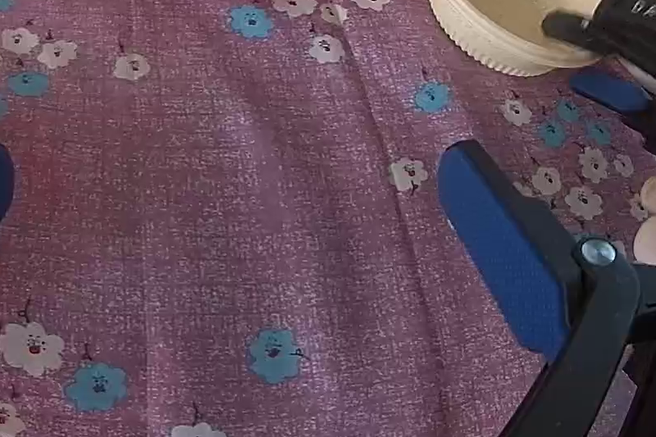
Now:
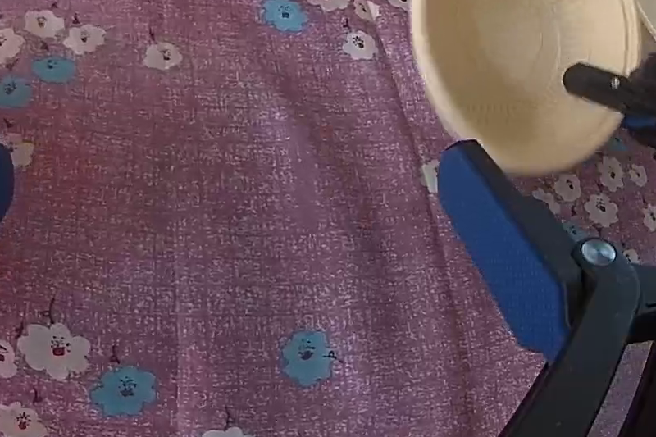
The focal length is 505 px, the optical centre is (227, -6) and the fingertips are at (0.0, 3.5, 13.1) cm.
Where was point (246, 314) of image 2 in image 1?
[212, 313]
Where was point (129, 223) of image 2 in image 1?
[99, 227]
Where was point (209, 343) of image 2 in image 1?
[176, 340]
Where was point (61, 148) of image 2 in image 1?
[35, 158]
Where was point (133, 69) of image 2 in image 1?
[103, 80]
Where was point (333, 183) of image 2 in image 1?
[297, 185]
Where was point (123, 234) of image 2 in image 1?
[93, 238]
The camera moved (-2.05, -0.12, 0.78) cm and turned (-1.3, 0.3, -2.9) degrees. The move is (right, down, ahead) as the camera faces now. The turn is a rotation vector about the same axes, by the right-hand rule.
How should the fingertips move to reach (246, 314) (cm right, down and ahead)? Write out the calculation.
In image 1: (212, 313)
Lens distortion: too large to triangulate
Estimated depth ~ 16.7 cm
Right of the camera ~ 0.7 cm
Down from the camera ~ 12.4 cm
From the fingertips = (right, down, depth) - fingertips = (0.7, 12.4, 16.7) - (0.0, 3.5, 13.1) = (0.7, 8.9, 3.6) cm
Between the fingers? no
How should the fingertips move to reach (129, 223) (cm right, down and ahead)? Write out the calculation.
In image 1: (99, 227)
Lens distortion: too large to triangulate
Estimated depth ~ 18.7 cm
Right of the camera ~ -4.0 cm
Down from the camera ~ 9.3 cm
From the fingertips = (right, down, depth) - fingertips = (-4.0, 9.3, 18.7) - (0.0, 3.5, 13.1) = (-4.0, 5.8, 5.6) cm
Between the fingers? no
